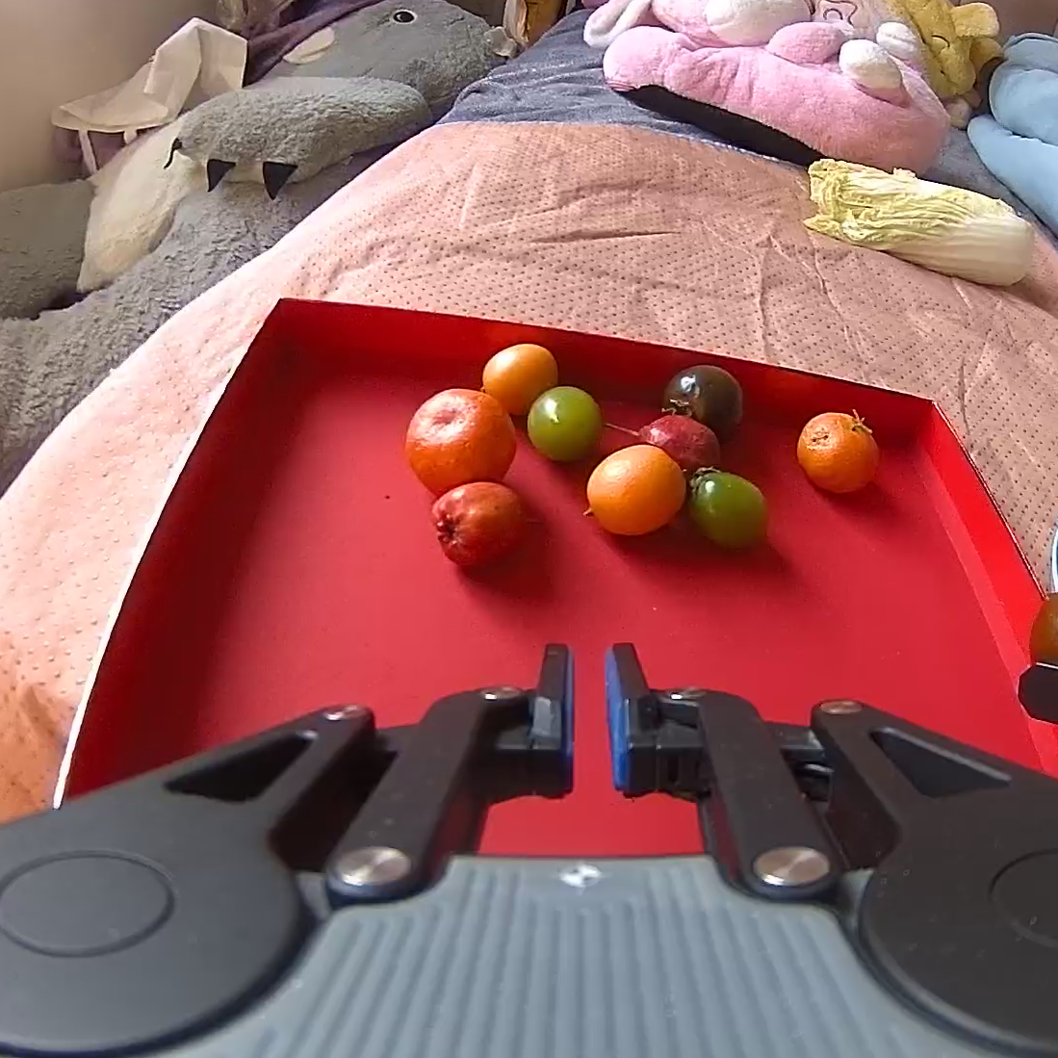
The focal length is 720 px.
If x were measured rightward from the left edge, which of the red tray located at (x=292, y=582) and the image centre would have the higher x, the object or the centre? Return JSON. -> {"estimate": "the centre"}
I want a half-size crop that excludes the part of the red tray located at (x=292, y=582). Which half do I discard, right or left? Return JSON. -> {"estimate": "left"}
